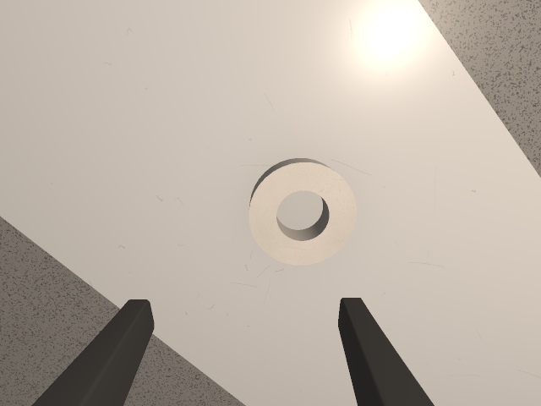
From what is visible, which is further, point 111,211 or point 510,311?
point 510,311

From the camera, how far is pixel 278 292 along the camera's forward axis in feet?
0.714

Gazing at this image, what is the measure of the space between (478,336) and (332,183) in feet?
0.585

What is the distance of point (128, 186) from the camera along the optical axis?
0.193m

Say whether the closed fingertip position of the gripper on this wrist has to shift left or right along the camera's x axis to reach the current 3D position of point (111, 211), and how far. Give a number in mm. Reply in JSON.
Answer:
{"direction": "left", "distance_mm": 95}

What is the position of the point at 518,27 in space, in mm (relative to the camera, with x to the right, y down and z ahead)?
(145, -103, 177)

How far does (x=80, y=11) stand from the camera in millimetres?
166

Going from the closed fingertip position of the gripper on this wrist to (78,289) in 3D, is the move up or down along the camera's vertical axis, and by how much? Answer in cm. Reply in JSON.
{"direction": "down", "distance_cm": 2.2}

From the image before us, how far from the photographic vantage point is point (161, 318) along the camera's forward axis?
0.722 feet

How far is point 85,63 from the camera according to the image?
0.173 metres

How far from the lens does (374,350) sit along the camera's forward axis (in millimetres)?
82

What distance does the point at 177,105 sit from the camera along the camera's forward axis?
0.593 ft

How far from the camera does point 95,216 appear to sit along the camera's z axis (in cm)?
19.8

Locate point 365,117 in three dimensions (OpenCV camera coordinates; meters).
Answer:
(0.059, -0.052, 0.186)

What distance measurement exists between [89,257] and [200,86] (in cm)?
13.6

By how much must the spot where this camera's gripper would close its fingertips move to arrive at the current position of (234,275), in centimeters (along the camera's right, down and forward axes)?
(-1.6, 1.2, 10.5)

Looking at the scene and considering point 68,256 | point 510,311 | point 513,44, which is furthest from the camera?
point 510,311

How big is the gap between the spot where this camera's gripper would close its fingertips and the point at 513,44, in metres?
0.215

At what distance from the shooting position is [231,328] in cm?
22.5

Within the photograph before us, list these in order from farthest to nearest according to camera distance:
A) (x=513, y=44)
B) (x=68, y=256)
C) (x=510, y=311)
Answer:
(x=510, y=311), (x=68, y=256), (x=513, y=44)

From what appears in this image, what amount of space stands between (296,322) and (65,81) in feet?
0.710

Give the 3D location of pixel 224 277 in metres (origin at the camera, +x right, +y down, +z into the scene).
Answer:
(-0.032, 0.053, 0.213)

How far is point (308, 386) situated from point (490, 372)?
147 mm

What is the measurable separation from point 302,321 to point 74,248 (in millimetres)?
167

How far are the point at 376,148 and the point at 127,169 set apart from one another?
158 millimetres

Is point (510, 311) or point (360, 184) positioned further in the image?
point (510, 311)
